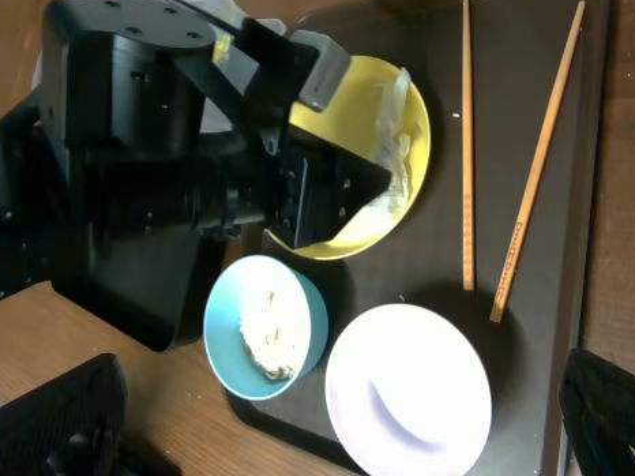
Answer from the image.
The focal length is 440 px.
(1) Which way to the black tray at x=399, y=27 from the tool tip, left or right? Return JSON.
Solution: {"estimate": "right"}
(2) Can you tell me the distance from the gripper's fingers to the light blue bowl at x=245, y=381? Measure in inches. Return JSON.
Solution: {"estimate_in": 13}
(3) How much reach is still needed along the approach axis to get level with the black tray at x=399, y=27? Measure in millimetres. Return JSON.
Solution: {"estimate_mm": 363}
